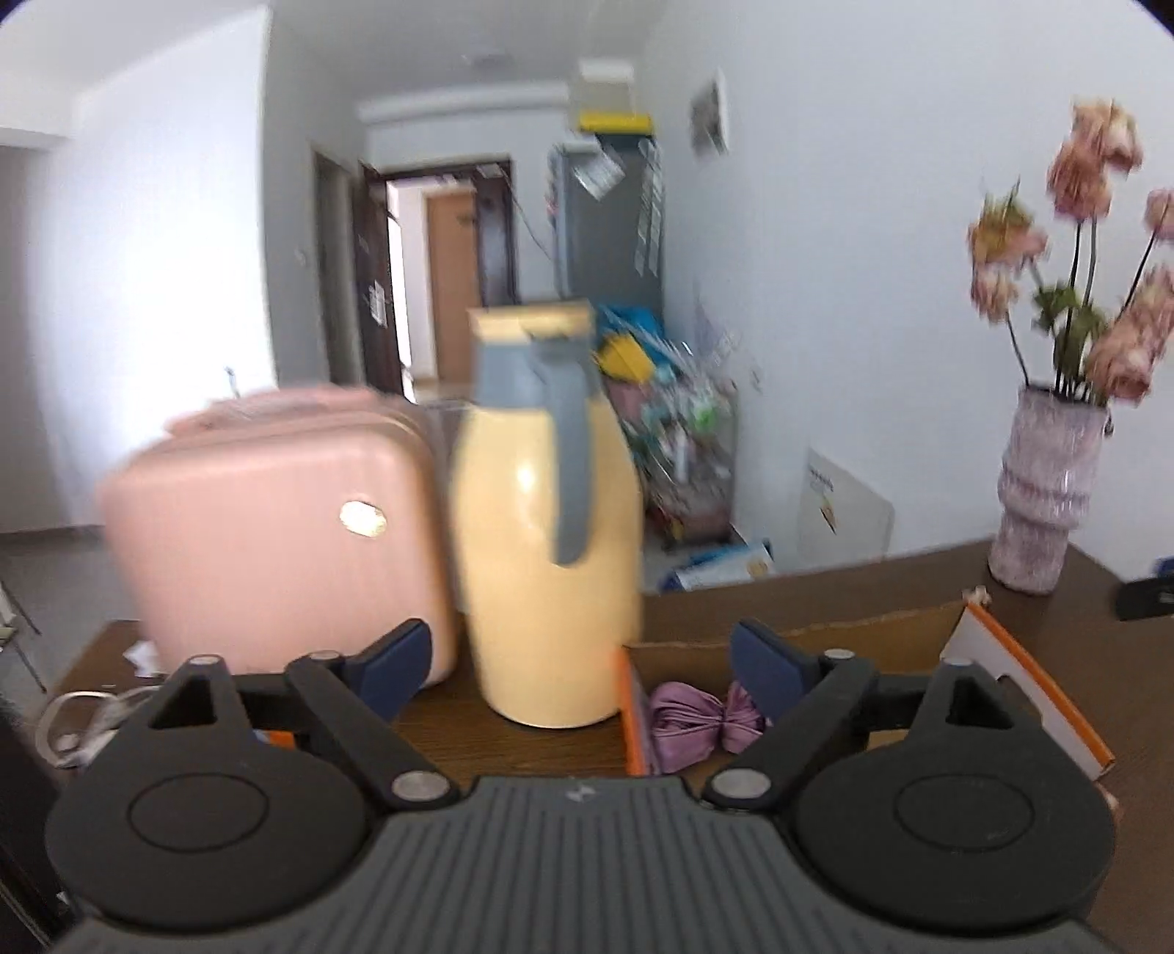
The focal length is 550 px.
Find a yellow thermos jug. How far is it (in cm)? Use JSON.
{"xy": [548, 514], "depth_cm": 32.3}
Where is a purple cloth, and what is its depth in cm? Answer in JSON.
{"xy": [690, 720], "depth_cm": 35.4}
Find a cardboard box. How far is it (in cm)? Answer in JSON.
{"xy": [910, 641], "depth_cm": 40.2}
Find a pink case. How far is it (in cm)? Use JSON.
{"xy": [238, 555], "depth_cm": 34.8}
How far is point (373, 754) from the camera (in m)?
0.065
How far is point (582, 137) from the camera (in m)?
2.542
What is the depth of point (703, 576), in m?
1.445
